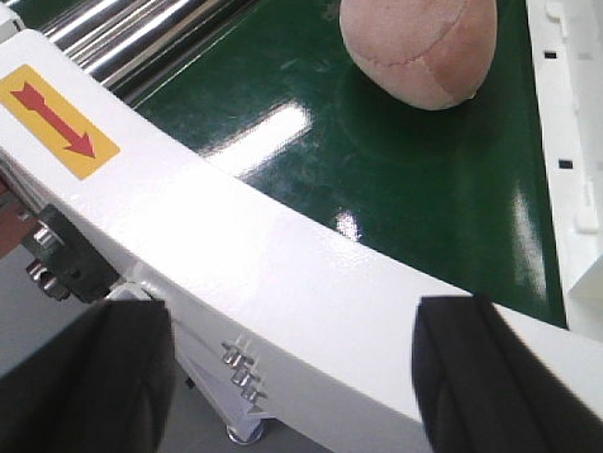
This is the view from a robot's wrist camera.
How far away from the viewer does the spot at pixel [501, 104] sit? Round it. Say it as you would aloud.
thirty-six centimetres
Compare the depth of the spot at pixel [313, 131] and the spot at pixel [89, 175]. Which is farther?
the spot at pixel [313, 131]
Judging from the image, how far is the spot at pixel [395, 256] from the green worktop at [411, 182]? Round it. Say it as you would aloud.
five centimetres
From the camera, how far is the green worktop at [411, 182]? Round it. Say it as you would aloud.
thirty-four centimetres
